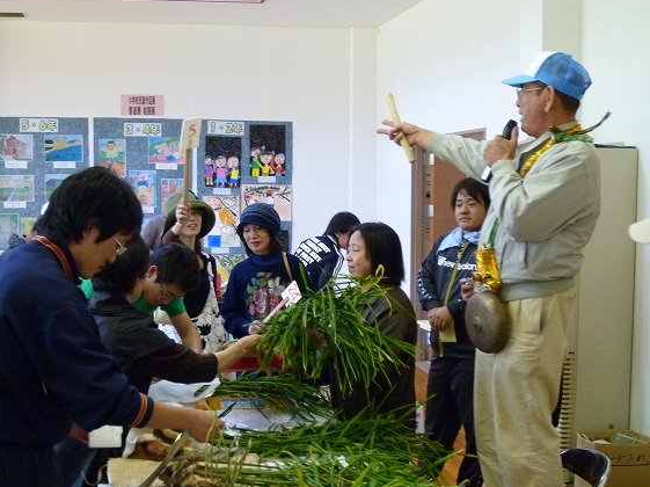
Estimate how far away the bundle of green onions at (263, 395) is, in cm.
270.9
